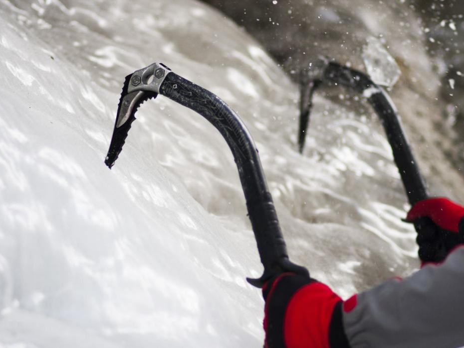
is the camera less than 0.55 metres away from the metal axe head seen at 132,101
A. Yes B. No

B

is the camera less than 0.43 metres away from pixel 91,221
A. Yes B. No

B

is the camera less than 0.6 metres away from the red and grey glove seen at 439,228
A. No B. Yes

A

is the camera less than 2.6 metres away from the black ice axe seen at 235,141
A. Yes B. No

A

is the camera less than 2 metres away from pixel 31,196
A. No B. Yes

B

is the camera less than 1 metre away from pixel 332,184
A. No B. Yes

A

